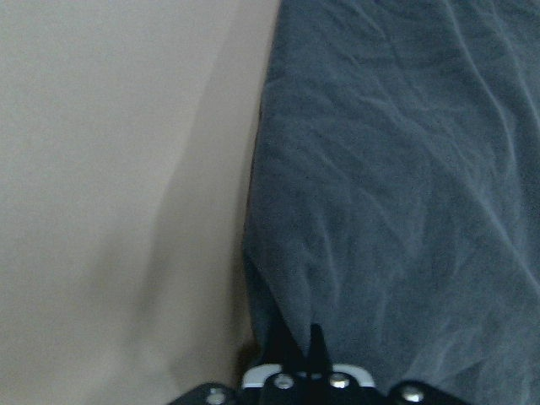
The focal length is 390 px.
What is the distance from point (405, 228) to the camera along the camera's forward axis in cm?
20.4

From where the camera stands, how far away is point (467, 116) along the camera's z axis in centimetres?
24.9

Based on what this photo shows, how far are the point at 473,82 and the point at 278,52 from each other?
0.147m

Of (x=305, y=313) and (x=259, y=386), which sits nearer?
(x=259, y=386)

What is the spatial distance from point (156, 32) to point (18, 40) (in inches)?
1.88

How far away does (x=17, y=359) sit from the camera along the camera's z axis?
11.7 centimetres

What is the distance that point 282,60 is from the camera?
19.1 centimetres

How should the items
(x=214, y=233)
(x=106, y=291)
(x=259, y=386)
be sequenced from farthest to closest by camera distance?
(x=214, y=233) > (x=106, y=291) > (x=259, y=386)

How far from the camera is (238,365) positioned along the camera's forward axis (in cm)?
16.0

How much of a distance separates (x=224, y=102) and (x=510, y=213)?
0.638ft

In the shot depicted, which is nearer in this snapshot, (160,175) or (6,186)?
(6,186)

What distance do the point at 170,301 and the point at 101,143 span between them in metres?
0.062

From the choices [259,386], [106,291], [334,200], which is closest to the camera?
[259,386]

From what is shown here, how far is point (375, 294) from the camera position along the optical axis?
0.605 ft

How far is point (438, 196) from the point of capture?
8.60 inches

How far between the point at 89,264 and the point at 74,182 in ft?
0.092

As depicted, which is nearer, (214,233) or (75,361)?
(75,361)

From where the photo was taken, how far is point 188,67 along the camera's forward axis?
0.520 ft

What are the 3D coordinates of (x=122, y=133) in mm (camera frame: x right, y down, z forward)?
(-53, -26, 142)

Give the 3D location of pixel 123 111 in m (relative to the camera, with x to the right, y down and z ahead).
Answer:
(-0.053, -0.034, 0.143)

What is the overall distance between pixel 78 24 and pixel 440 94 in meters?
0.206

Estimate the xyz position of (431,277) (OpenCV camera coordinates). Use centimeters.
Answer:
(8.4, 3.8, 20.5)

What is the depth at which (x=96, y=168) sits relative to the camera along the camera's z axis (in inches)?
5.36
